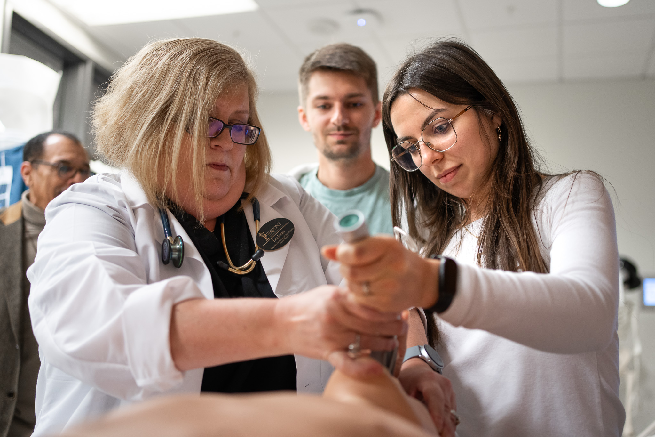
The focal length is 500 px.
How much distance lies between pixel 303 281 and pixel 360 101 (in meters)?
1.68

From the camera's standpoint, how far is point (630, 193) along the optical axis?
17.7ft

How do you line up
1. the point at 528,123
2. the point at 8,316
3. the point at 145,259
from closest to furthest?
the point at 145,259 → the point at 8,316 → the point at 528,123

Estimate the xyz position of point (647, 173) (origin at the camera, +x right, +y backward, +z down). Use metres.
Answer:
(3.42, -5.37, -0.48)

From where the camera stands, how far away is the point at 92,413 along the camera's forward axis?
3.74 feet

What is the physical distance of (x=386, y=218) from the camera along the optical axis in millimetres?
2615

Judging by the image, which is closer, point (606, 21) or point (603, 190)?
point (603, 190)

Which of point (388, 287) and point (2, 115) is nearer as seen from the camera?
point (388, 287)

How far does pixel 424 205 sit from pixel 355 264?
1012 mm

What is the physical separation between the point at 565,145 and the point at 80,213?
18.4 feet

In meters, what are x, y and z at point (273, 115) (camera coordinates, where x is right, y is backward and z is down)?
(-0.71, -6.61, -1.35)

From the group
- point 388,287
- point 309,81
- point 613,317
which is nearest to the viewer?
point 388,287

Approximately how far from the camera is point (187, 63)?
1.43 meters

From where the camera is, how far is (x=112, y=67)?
5.36 m

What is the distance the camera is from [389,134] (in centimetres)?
180

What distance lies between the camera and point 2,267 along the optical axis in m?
2.46

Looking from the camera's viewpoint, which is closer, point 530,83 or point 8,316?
point 8,316

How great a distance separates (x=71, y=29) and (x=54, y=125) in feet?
3.03

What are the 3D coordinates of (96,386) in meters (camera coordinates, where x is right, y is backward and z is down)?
(-0.47, -1.01, 0.34)

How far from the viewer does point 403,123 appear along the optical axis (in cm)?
161

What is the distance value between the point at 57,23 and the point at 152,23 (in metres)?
0.82

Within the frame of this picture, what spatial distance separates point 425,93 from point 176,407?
1.24 m

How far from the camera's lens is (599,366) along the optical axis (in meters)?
1.26
